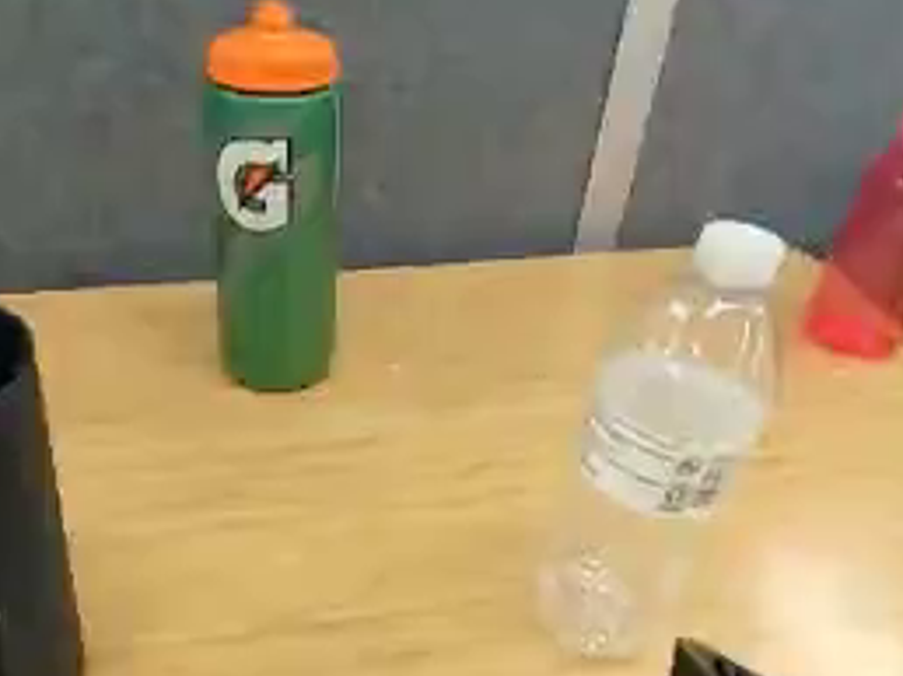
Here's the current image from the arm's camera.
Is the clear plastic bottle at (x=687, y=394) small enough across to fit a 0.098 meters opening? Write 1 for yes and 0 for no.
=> 1
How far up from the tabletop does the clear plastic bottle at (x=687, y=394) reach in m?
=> Its top is 0.191 meters up.
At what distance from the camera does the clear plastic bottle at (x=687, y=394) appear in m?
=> 0.302 meters or so.
